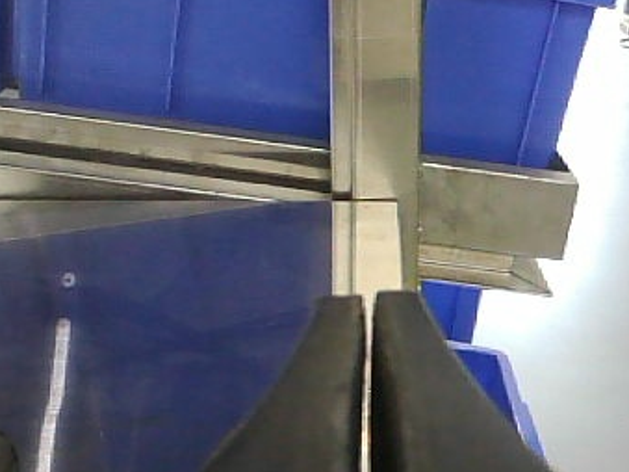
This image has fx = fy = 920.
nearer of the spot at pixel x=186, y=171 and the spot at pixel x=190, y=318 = spot at pixel x=190, y=318
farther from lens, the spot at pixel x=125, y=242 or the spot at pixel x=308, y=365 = spot at pixel x=125, y=242
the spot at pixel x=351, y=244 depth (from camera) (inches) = 23.0
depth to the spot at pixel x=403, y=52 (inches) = 23.7
